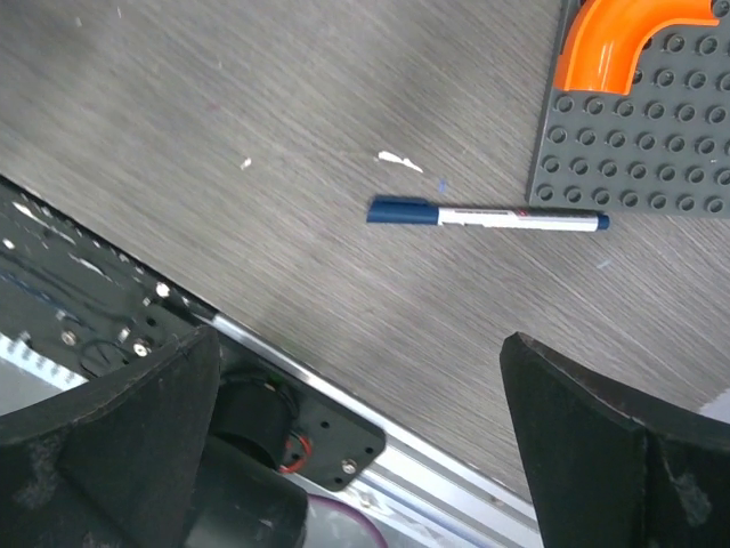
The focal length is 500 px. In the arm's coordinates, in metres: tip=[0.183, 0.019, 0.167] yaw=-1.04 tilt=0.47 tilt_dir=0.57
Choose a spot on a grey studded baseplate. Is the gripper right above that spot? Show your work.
Grey studded baseplate: at (679, 137)
Where the gripper would land: (368, 207)
Offset right in the image ~ 0.165 m
Offset up in the image ~ 0.041 m
Image right, in the arm's axes = (cos(yaw), sin(yaw)) = (cos(-1.04), sin(-1.04)) = (0.506, -0.862)
Image up, in the arm's axes = (-sin(yaw), cos(yaw)) = (0.862, 0.506)
Move = offset right * image right + offset up * image up = 0.165 * (0.506, -0.862) + 0.041 * (0.862, 0.506) = (0.119, -0.121) m
New position = tip + move = (0.183, 0.019) + (0.119, -0.121) = (0.302, -0.102) m
Length of the move = sqrt(0.119**2 + (-0.121)**2) = 0.170 m
Lined up (within 0.02 m)? 0.170 >= 0.02, so no
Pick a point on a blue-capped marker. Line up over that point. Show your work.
Blue-capped marker: at (485, 216)
Where the gripper would land: (368, 207)
Offset right in the image ~ 0.068 m
Offset up in the image ~ -0.005 m
Image right, in the arm's axes = (cos(yaw), sin(yaw)) = (cos(-1.04), sin(-1.04)) = (0.506, -0.862)
Image up, in the arm's axes = (-sin(yaw), cos(yaw)) = (0.862, 0.506)
Move = offset right * image right + offset up * image up = 0.068 * (0.506, -0.862) + (-0.005) * (0.862, 0.506) = (0.030, -0.061) m
New position = tip + move = (0.183, 0.019) + (0.030, -0.061) = (0.213, -0.042) m
Length of the move = sqrt(0.030**2 + (-0.061)**2) = 0.068 m
Lined up already (within 0.02 m)? 0.068 >= 0.02, so no
